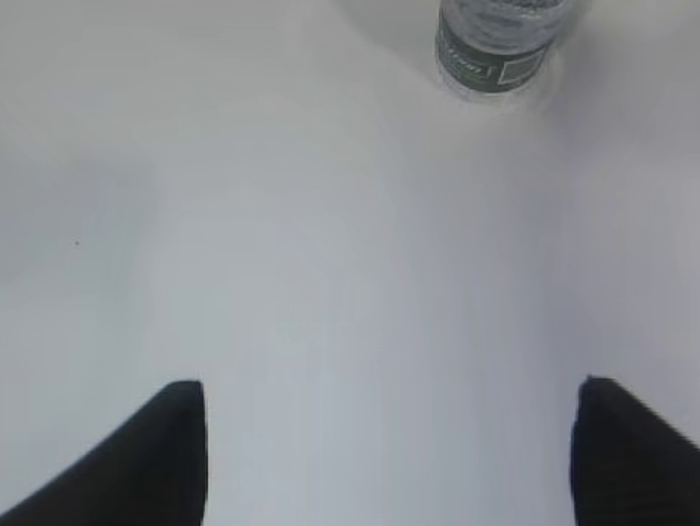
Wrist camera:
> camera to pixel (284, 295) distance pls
I'd say 42.2 centimeters.
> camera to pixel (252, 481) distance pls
I'd say 41.2 centimeters.
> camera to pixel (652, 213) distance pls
I'd say 41.1 centimeters.
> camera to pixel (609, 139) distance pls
I'd say 41.7 centimeters.
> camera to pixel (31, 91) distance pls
I'd say 44.7 centimeters.
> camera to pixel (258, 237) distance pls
I'd say 42.6 centimeters.
